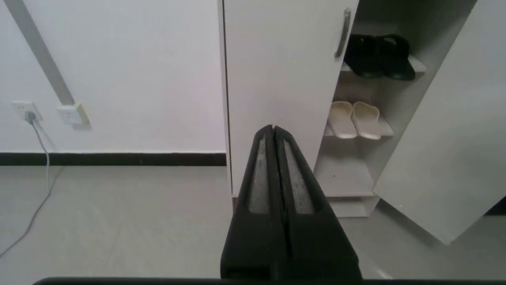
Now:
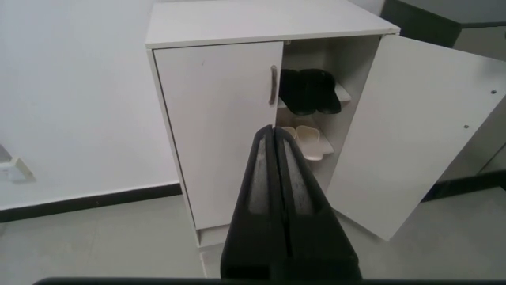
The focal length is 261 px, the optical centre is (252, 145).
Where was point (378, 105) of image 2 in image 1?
[463, 75]
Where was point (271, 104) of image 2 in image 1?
[337, 58]
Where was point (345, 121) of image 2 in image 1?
[414, 99]
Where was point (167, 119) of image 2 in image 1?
[226, 58]
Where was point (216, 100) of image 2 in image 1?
[279, 43]
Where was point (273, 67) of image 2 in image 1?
[347, 11]
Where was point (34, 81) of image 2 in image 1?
[104, 25]
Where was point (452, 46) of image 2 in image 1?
out of view
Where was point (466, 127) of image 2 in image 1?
out of view
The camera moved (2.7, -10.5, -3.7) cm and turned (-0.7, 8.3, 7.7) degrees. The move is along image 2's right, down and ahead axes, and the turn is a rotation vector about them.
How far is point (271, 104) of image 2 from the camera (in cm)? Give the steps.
Same point in image 1: (337, 58)
Lens distortion: small
Without the rotation = (337, 58) rotated by (0.7, -8.3, -7.7) degrees = (285, 49)
Shift in y = 49 − 104 = -55 px
Pixels from centre = 49 − 145 = -96 px
Depth = (focal length × move down − pixels from centre × move ahead) ÷ shift = (261 × (-10.5) − (-96) × (-3.7)) ÷ (-55) = (-2740.5 − 355.2) ÷ (-55) = -3095.7 ÷ (-55) = 56.3 cm
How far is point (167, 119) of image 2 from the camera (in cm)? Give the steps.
Same point in image 1: (226, 58)
Lens distortion: small
Without the rotation = (226, 58) rotated by (0.7, -8.3, -7.7) degrees = (175, 59)
Shift in y = 59 − 119 = -60 px
Pixels from centre = 59 − 145 = -86 px
Depth = (focal length × move down − pixels from centre × move ahead) ÷ shift = (261 × (-10.5) − (-86) × (-3.7)) ÷ (-60) = (-2740.5 − 318.2) ÷ (-60) = -3058.7 ÷ (-60) = 51.0 cm
